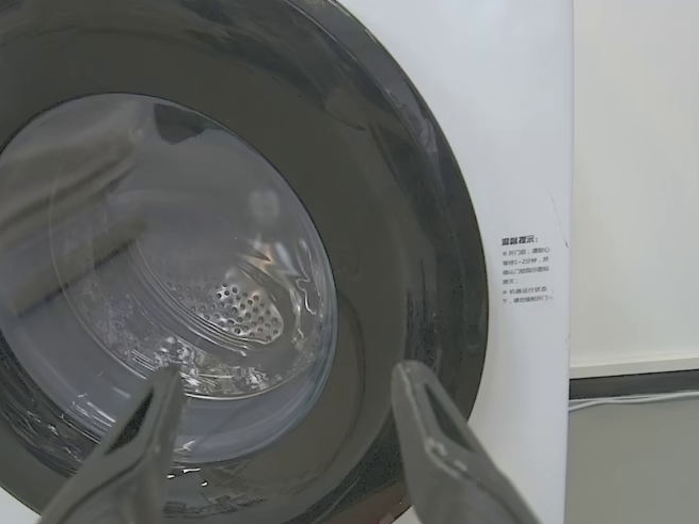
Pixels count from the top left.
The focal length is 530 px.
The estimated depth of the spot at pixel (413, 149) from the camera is 27.2 cm.
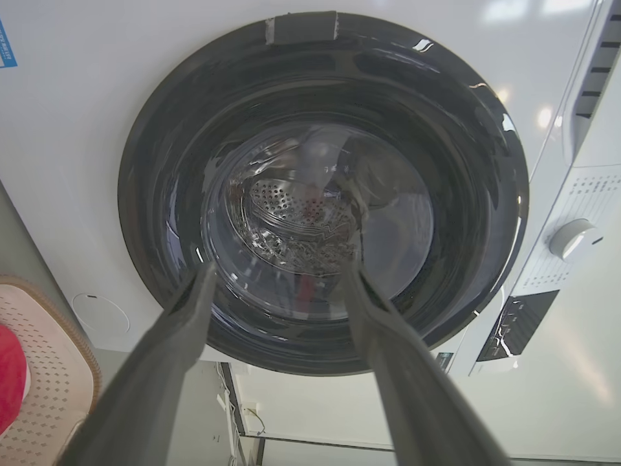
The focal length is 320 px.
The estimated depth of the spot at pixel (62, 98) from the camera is 31.9 cm.
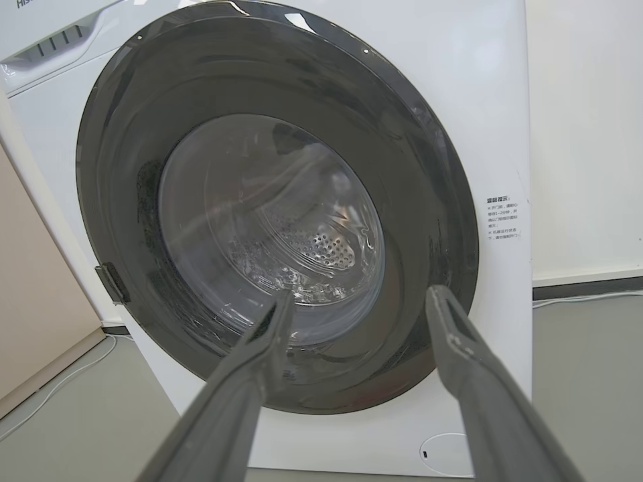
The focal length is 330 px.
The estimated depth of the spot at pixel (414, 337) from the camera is 33.2 cm.
